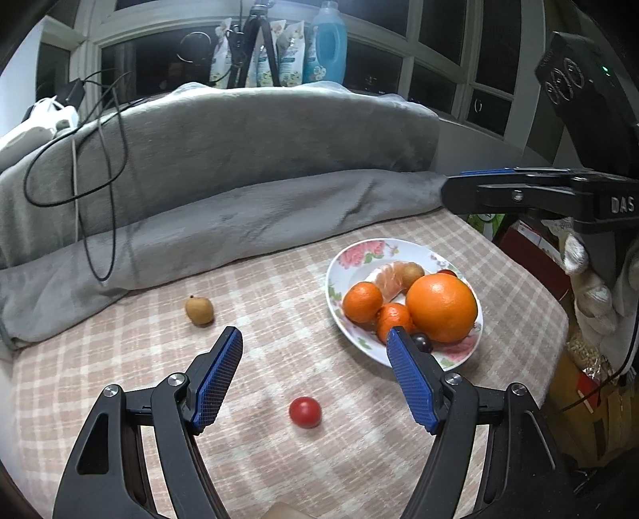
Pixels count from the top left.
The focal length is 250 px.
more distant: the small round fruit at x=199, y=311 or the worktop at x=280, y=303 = worktop
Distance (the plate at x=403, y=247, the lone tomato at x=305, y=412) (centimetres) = 22.6
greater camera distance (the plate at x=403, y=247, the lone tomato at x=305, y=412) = plate
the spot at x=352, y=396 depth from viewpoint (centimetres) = 18.5
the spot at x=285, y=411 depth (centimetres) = 17.2
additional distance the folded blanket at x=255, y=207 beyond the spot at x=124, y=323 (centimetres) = 8.0
